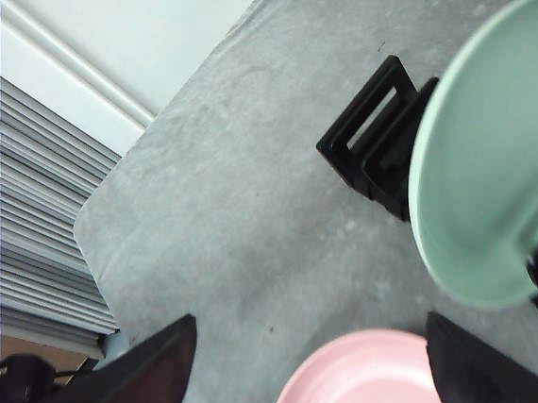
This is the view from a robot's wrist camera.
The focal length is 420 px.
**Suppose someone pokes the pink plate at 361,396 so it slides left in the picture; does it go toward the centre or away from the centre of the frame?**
Toward the centre

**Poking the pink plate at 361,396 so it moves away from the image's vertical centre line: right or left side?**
Left

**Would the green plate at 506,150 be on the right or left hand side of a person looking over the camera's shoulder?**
Right

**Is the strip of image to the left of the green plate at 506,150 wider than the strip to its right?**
Yes

